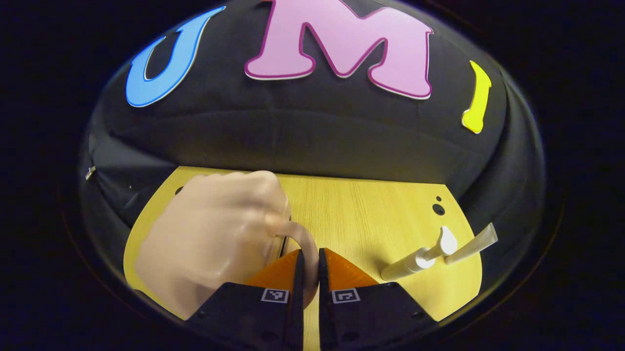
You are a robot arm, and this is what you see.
- Is the surface at (277, 270) in front of the surface at (442, 188), as seen from the camera?
= yes
- Could you estimate how far the surface at (304, 194) is from the camera? Measure in meters. Digits only.
= 0.441
- How far away from the viewer does the surface at (395, 172) sit? Measure in meters. Digits only.
= 0.449
- camera to the surface at (369, 106) distance pls
Measure in meters. Digits only.
= 0.266
- Give an estimate of the distance between the surface at (395, 172) and the surface at (369, 106). Measure in meters. Digits only.
= 0.270
